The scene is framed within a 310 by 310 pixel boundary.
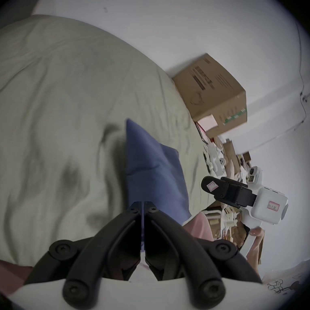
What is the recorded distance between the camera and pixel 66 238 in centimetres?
9.2

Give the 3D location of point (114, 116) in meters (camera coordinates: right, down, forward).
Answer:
(-0.090, -0.088, 0.239)

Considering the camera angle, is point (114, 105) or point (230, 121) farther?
point (230, 121)

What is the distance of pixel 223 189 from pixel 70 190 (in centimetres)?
27.3

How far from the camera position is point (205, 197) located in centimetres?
48.3

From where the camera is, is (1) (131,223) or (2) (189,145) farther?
(2) (189,145)

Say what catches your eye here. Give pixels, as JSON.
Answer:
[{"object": "shirt", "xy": [150, 168]}]

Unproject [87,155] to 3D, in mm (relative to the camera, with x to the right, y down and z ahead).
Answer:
(-108, 0, 164)

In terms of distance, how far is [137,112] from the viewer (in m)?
0.308

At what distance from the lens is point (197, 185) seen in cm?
44.2

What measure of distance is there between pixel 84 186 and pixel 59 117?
125 mm

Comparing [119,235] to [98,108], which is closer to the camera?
[119,235]

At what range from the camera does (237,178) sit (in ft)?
5.101

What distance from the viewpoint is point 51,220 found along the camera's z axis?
8.8cm

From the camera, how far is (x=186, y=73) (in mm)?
949

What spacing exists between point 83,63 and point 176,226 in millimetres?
407

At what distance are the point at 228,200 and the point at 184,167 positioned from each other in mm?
225

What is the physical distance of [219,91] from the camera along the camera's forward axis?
722 millimetres
